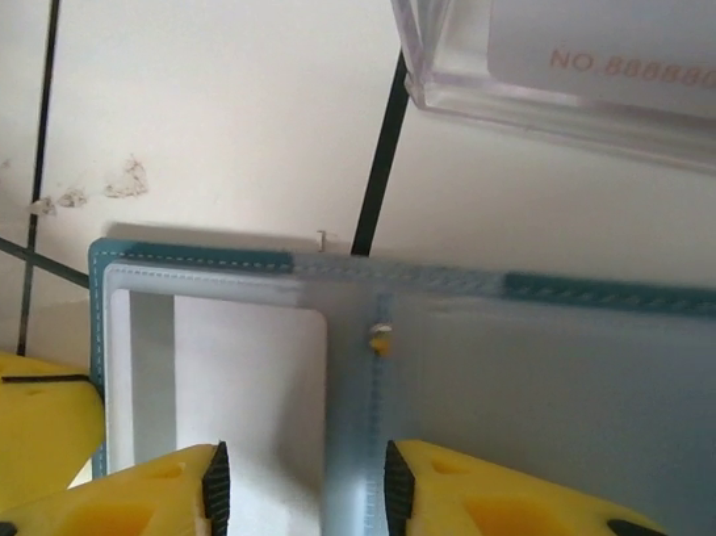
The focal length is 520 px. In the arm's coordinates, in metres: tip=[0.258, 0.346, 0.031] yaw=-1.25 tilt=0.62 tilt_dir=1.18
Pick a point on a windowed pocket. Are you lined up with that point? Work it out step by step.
Windowed pocket: pixel (230, 367)
Spot straight below the gripper: (338, 443)
Offset right in the image ~ -0.025 m
Offset up in the image ~ 0.015 m
Image right, in the arm's axes = (cos(yaw), sin(yaw)) = (cos(-1.25), sin(-1.25)) = (0.315, -0.949)
Image up, in the arm's axes = (-sin(yaw), cos(yaw)) = (0.949, 0.315)
Move = offset right * image right + offset up * image up = -0.025 * (0.315, -0.949) + 0.015 * (0.949, 0.315) = (0.006, 0.028) m
Goal = tip + move = (0.258, 0.346) + (0.006, 0.028) = (0.264, 0.374) m
Length of the move = sqrt(0.006**2 + 0.028**2) = 0.029 m
Lined up (within 0.02 m)? 0.029 >= 0.02, so no
